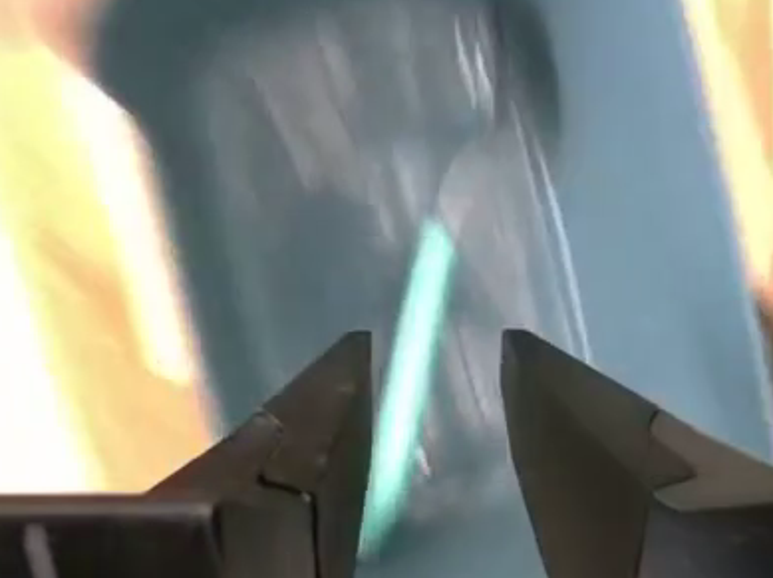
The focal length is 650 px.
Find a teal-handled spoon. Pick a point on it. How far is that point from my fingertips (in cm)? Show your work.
Where the fingertips would meet: at (443, 361), depth ≈ 11.0 cm
Teal-handled spoon: at (428, 275), depth ≈ 22.8 cm
Forward = object depth - fingertip depth = 22.8 - 11.0 = 11.8 cm
Right of the fingertips ≈ 0.6 cm
Down from the fingertips ≈ -1.0 cm
Distance = sqrt(forward^2 + right^2 + down^2) = sqrt(11.8^2 + 0.6^2 + (-1.0)^2) = 11.9 cm
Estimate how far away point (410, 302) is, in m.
0.228
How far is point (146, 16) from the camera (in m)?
0.219
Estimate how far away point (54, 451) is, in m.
0.218
